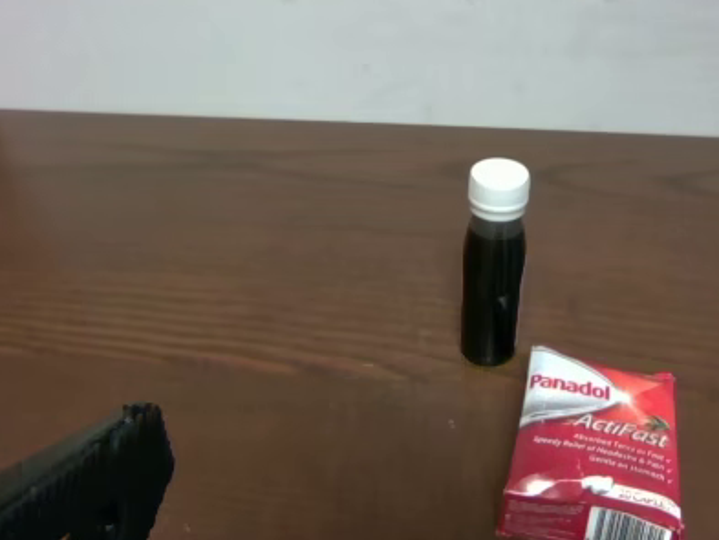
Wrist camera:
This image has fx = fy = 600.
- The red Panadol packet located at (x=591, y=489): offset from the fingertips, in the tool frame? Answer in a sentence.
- The TCP reaches the red Panadol packet located at (x=591, y=489) after a tool-frame translation of 6.2 centimeters to the right, 12.5 centimeters down and 9.1 centimeters forward.
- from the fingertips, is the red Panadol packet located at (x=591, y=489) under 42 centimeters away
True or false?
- true
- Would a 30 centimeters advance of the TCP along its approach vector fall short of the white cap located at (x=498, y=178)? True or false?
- false
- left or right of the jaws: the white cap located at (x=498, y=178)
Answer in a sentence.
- The side of the gripper that the white cap located at (x=498, y=178) is on is the right.
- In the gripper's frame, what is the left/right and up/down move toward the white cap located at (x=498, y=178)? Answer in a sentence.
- The sideways and vertical offset from the gripper's axis to the white cap located at (x=498, y=178) is 3.0 centimeters to the right and 3.6 centimeters down.
